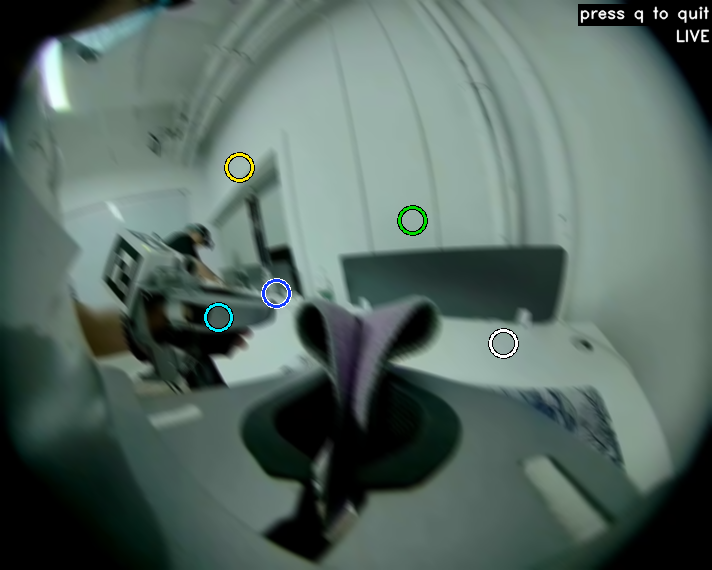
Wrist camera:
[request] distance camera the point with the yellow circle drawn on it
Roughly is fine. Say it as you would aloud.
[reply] Forty-seven inches.
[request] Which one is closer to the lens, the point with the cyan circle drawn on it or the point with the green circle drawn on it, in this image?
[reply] The point with the cyan circle drawn on it.
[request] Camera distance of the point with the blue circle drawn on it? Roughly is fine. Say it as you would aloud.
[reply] Forty-four inches.
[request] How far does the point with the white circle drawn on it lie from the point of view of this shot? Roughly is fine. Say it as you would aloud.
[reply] Fifteen inches.
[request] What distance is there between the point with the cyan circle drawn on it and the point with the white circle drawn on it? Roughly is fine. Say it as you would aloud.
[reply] Twenty-four inches.
